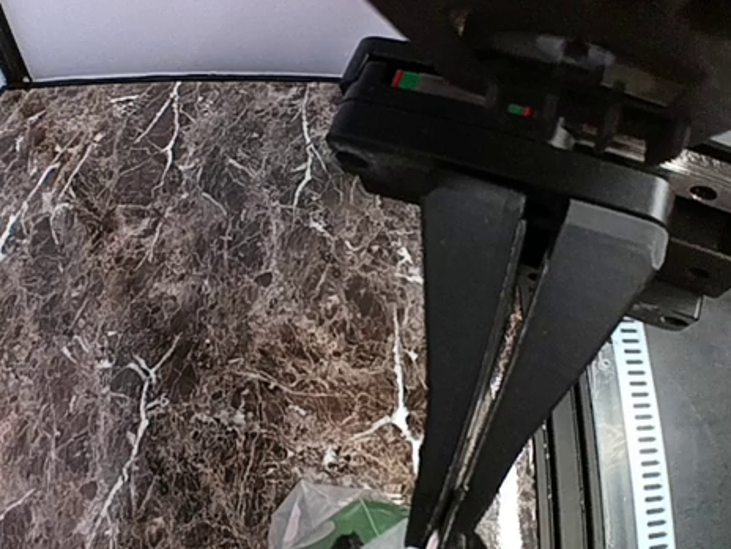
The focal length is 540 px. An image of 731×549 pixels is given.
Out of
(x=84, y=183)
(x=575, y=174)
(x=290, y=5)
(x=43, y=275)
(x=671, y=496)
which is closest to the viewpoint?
(x=575, y=174)

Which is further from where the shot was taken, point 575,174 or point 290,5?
point 290,5

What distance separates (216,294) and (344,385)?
0.147 meters

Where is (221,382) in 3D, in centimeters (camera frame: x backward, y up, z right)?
(-44.5, -9.2, -12.3)

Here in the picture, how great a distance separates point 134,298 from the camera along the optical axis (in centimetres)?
48.2

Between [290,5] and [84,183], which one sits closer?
[84,183]

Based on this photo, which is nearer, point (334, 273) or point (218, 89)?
point (334, 273)

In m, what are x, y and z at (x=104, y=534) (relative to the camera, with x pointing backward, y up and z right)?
(-0.369, -0.208, -0.213)

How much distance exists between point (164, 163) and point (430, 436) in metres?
0.552

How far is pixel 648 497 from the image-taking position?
15.48 inches

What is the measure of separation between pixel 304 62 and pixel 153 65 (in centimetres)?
22.9

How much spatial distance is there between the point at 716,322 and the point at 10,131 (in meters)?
0.891

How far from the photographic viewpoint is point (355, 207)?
54.7cm

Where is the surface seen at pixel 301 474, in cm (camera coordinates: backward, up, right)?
(-40.6, -15.7, -5.1)

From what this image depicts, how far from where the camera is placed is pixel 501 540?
38.0 cm

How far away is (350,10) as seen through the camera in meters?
0.636

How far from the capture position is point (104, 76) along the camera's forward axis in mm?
727

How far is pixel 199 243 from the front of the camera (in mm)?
518

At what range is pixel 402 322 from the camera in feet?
1.575

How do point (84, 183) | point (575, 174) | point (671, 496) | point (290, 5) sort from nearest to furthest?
point (575, 174), point (671, 496), point (84, 183), point (290, 5)

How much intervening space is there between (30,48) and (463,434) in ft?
2.864

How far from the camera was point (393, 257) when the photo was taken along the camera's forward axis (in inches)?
20.31

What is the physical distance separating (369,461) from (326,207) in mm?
257
